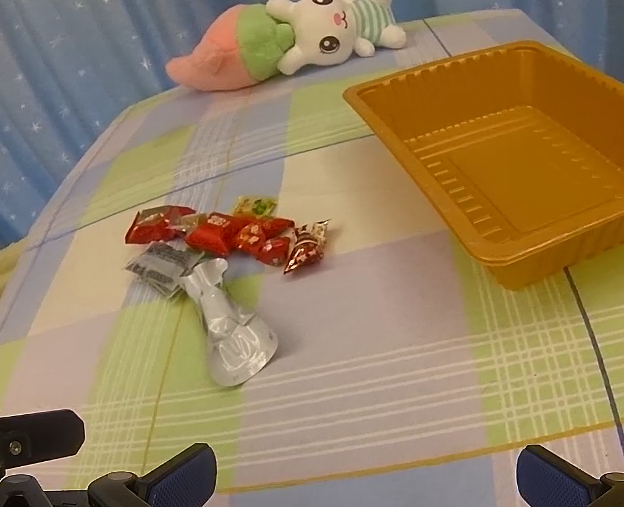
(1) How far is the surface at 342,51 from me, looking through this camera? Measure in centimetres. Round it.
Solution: 63 centimetres.
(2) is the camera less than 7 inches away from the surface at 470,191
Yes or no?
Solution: No.
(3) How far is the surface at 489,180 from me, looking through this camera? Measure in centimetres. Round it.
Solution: 36 centimetres.
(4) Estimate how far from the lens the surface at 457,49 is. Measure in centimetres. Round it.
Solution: 59 centimetres.
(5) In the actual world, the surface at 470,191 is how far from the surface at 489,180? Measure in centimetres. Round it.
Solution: 2 centimetres.
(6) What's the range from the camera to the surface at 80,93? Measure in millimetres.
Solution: 937 millimetres.
